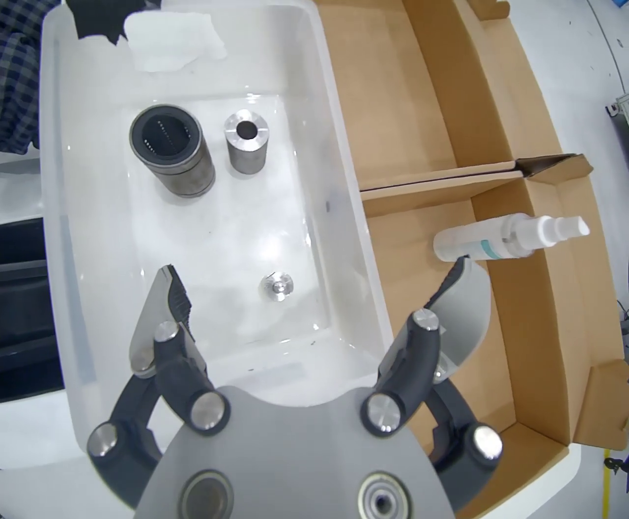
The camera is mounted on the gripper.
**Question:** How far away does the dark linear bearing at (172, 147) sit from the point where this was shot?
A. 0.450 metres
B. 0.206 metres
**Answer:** B

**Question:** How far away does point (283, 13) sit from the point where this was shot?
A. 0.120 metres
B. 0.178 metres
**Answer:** B

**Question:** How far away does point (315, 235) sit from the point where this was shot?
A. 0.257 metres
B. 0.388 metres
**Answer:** A

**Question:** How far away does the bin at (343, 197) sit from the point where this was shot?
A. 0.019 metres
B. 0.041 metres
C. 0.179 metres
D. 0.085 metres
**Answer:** C

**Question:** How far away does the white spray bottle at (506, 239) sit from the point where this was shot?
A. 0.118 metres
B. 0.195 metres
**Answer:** B

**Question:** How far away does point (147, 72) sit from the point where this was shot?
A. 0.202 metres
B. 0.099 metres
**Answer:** A

